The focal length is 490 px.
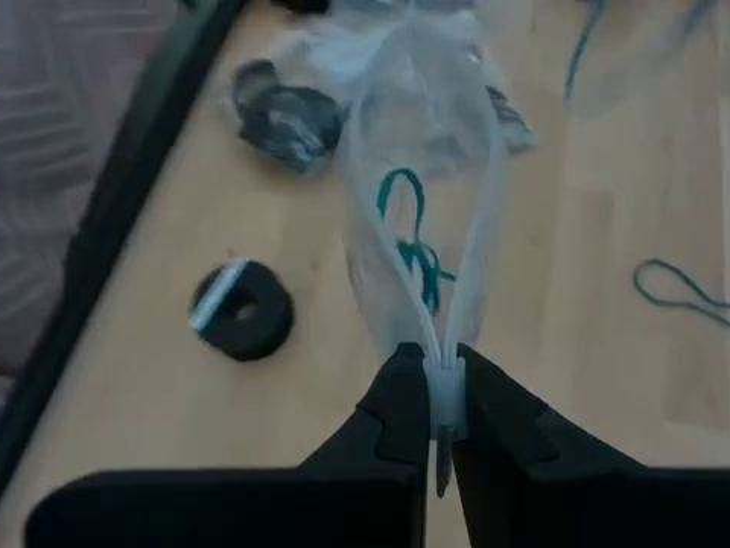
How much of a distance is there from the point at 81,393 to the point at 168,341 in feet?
0.23

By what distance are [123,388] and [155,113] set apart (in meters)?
0.24

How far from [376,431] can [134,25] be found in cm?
143.0

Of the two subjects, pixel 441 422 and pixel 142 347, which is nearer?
pixel 441 422

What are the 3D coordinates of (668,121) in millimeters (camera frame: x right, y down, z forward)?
(266, -134, 414)

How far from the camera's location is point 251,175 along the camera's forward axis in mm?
438

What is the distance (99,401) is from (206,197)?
18.1 cm

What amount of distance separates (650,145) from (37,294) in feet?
3.75

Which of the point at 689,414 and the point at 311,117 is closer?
the point at 689,414

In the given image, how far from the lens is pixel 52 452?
36.0 cm

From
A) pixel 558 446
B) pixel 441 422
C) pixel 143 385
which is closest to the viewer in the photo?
pixel 558 446

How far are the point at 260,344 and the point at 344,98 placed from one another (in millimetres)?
220

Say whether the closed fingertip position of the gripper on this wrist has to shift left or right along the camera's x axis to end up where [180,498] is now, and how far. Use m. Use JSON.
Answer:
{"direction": "left", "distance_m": 0.030}

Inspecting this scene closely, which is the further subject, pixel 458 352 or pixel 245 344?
pixel 245 344

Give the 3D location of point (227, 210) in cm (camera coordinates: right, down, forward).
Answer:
(-11.6, -5.3, 42.6)

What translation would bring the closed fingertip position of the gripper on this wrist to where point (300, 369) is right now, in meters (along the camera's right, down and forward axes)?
(-0.064, 0.050, 0.255)

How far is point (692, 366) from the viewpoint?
331mm

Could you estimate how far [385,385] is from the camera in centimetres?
8.2

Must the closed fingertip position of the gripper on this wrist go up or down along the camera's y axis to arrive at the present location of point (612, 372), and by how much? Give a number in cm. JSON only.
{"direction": "down", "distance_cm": 4.9}

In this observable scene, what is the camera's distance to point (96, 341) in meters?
0.39

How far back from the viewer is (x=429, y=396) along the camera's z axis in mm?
84

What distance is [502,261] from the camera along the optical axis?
1.244 ft

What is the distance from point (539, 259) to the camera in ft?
1.23

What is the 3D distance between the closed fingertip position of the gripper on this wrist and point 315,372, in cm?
26.3

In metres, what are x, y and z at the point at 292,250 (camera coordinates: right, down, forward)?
(-0.058, -0.019, 0.403)

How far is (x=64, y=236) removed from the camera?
1.16 m

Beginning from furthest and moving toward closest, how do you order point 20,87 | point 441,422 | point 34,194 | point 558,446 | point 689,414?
point 34,194, point 20,87, point 689,414, point 441,422, point 558,446
